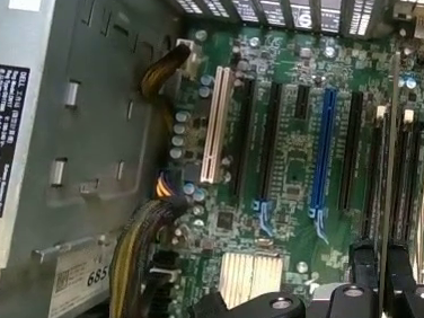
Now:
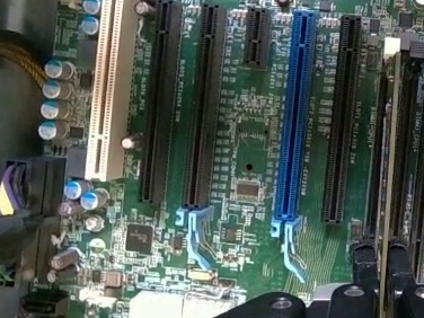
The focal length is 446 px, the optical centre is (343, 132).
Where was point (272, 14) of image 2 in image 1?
[311, 88]
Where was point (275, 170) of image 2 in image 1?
[310, 180]
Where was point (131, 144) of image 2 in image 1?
[227, 162]
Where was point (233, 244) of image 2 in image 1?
[283, 224]
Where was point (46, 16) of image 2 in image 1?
[175, 84]
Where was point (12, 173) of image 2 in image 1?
[164, 176]
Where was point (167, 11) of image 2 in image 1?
[252, 85]
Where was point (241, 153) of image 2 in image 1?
[290, 169]
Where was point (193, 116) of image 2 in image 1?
[264, 146]
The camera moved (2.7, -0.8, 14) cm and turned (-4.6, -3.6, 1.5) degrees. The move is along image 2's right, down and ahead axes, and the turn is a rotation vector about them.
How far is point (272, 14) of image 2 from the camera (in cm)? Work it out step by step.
Match in image 1: (311, 88)
Lens distortion: small
Without the rotation = (311, 88) rotated by (4.6, 3.6, -1.5) degrees = (337, 52)
Shift in x = 337 − 272 = 65 px
Pixels from centre = 337 − 343 = -6 px
Depth = (focal length × move right − pixels from centre × move ahead) / shift = (446 × 2.7 − (-6) × 14) / 65 = (1204.2 − (-84)) / 65 = 1288.2 / 65 = 19.8 cm
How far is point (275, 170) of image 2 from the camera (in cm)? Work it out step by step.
Match in image 1: (310, 180)
Lens distortion: small
Without the rotation = (310, 180) rotated by (4.6, 3.6, -1.5) degrees = (339, 144)
Shift in x = 339 − 275 = 64 px
Pixels from centre = 339 − 343 = -4 px
Depth = (focal length × move right − pixels from centre × move ahead) / shift = (446 × 2.7 − (-4) × 14) / 64 = (1204.2 − (-56)) / 64 = 1260.2 / 64 = 19.7 cm
